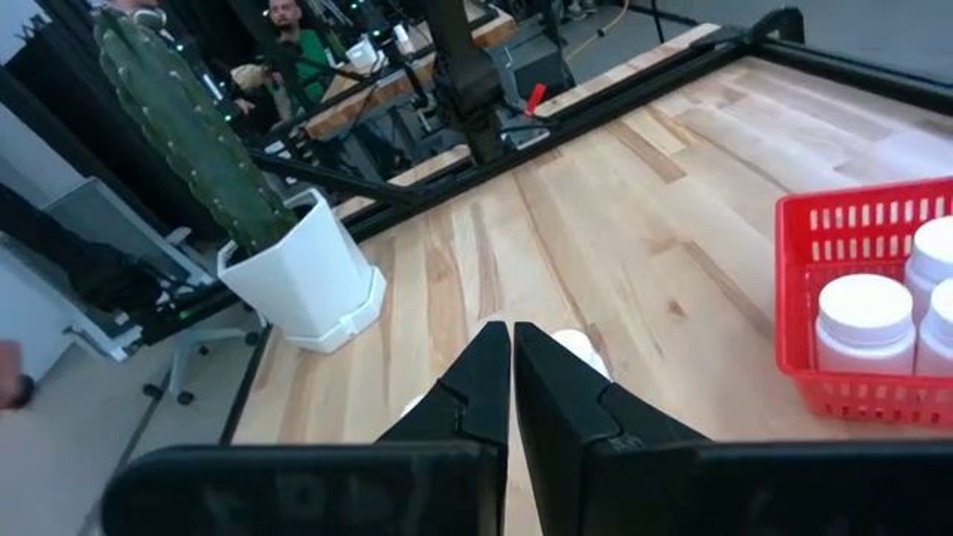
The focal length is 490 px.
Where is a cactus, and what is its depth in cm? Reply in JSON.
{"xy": [164, 97], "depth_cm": 40.8}
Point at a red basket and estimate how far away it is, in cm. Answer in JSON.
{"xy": [845, 230], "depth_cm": 32.4}
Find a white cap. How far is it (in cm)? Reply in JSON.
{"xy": [865, 300], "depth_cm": 23.5}
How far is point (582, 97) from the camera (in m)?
0.772
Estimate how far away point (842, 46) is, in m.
2.184
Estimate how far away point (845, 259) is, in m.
0.334
